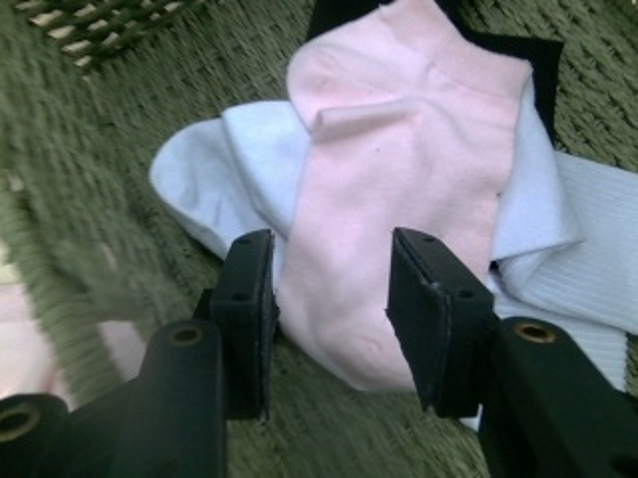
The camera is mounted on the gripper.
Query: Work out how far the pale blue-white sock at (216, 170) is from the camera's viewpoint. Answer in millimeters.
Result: 192 millimeters
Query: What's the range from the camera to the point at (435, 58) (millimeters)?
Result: 182 millimeters
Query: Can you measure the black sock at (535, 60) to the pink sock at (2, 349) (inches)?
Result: 11.6 inches
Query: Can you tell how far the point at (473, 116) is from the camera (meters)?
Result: 0.183 meters
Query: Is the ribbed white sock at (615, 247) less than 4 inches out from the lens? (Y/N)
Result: N
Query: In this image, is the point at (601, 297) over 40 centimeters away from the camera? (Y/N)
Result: N
